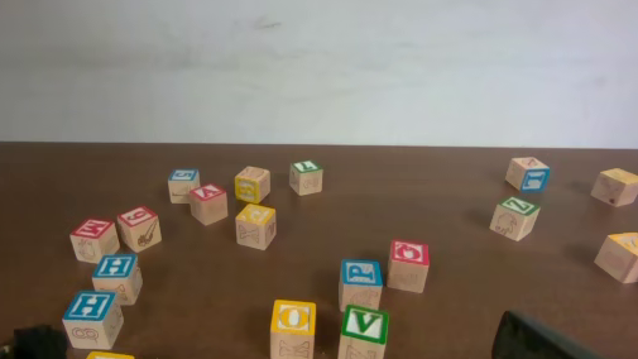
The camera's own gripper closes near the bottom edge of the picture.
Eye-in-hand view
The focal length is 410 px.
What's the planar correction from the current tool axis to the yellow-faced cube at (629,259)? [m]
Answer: right: 0.308 metres; down: 0.126 metres
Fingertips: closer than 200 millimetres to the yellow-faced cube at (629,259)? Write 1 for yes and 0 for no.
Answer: 0
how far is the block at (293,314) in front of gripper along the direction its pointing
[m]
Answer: roughly 0.154 metres
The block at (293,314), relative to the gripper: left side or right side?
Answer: right
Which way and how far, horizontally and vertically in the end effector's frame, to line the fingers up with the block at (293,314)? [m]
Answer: right: 0.019 metres; down: 0.129 metres
